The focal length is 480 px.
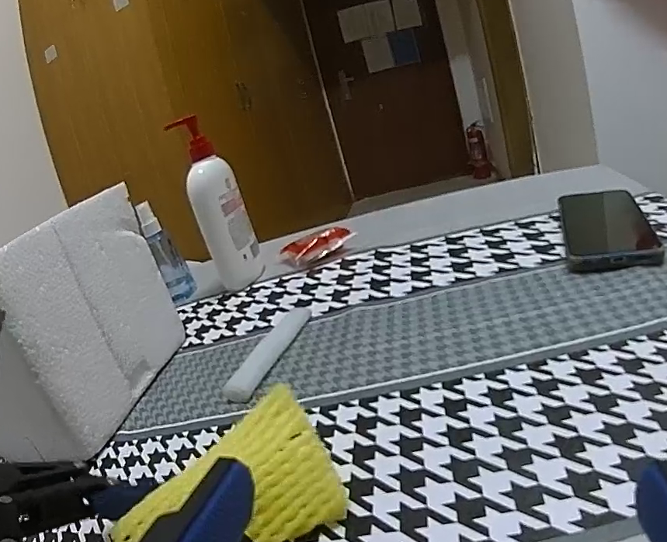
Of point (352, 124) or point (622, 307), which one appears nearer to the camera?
point (622, 307)

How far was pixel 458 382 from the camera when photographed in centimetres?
25.1

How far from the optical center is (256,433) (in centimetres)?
20.0

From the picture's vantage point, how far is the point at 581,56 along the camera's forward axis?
3.696 feet

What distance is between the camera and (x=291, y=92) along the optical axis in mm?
2910

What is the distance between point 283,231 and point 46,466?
2139 millimetres

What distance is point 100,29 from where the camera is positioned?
1.395 metres

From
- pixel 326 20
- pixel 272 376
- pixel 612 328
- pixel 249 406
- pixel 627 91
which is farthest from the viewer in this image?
pixel 326 20

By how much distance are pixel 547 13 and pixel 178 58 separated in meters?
1.274

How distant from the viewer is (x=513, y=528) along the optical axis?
152mm

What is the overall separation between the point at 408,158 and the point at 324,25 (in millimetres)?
1351

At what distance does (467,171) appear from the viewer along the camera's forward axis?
3834 mm

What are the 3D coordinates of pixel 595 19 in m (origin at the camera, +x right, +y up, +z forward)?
(0.675, 0.739, 1.056)

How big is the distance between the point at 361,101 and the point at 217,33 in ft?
6.698

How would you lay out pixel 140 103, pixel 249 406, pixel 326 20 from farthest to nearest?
pixel 326 20 > pixel 140 103 > pixel 249 406

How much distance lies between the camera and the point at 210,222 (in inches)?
19.42

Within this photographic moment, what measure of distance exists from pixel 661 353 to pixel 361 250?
33.1 centimetres

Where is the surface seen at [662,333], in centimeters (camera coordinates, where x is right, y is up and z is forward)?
(18.4, -3.2, 22.1)

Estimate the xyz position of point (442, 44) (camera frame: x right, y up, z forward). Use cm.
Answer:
(78.2, 184.7, 347.2)

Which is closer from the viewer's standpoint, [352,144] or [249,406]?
[249,406]

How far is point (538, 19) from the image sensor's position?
55.86 inches

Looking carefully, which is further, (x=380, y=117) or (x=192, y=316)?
(x=380, y=117)

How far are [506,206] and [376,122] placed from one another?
351.3 cm
